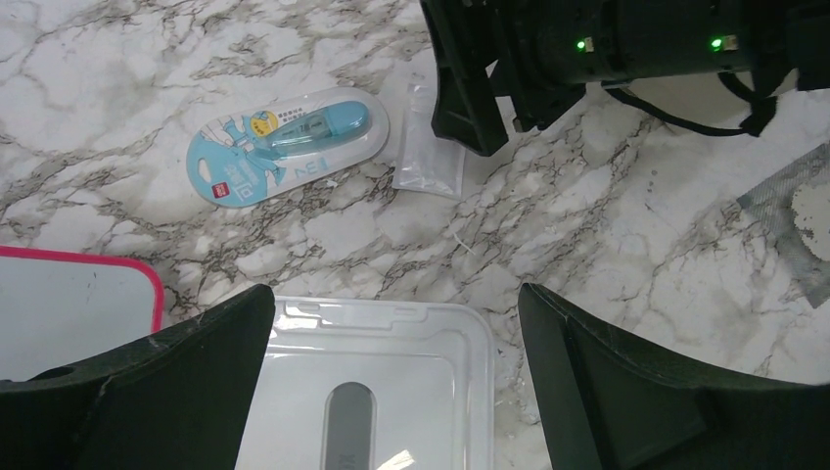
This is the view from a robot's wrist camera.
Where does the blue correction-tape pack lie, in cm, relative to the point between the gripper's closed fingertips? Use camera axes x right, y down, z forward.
(-11.5, -9.2, 19.0)
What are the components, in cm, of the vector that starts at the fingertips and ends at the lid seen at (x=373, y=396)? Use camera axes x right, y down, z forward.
(-2.6, 9.6, 16.2)
